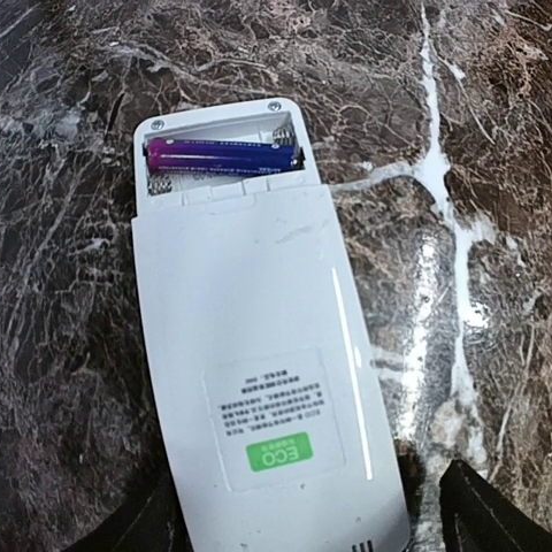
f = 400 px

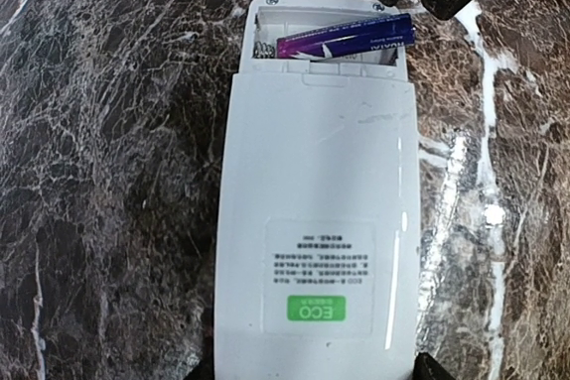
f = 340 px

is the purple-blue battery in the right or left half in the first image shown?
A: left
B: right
A
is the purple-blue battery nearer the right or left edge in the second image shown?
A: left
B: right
B
